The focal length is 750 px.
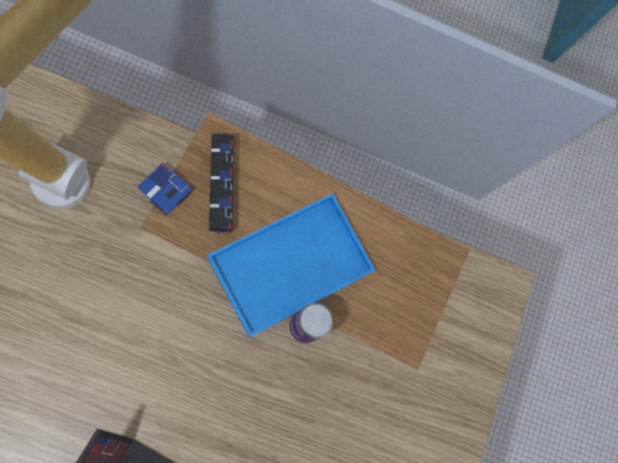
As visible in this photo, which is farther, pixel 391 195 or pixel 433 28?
pixel 391 195

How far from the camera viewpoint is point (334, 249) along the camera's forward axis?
154.2cm

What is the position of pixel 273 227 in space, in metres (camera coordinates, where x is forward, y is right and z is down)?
(1.531, -0.072, -0.008)

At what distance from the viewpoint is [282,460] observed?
56.51 inches

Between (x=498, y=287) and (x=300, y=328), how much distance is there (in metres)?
0.476

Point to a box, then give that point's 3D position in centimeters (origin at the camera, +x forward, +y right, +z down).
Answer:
(222, 183), at (149.5, -17.4, -9.7)

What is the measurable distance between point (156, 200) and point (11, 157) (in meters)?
0.404

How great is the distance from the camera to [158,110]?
217.8 centimetres

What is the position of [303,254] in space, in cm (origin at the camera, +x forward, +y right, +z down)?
(152.9, -1.0, 4.6)

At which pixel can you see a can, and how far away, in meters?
(311, 322), 1.380 meters

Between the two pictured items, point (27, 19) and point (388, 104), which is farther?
point (388, 104)

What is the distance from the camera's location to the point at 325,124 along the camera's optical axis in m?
2.176

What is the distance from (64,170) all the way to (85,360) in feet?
1.184

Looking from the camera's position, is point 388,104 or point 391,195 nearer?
point 388,104

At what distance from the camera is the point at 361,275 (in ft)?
4.986

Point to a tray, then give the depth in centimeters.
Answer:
(290, 265), 151.9 centimeters

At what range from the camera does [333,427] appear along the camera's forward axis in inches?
57.70

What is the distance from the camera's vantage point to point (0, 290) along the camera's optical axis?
1418mm

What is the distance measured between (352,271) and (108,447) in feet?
1.910

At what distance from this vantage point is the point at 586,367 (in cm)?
222.7
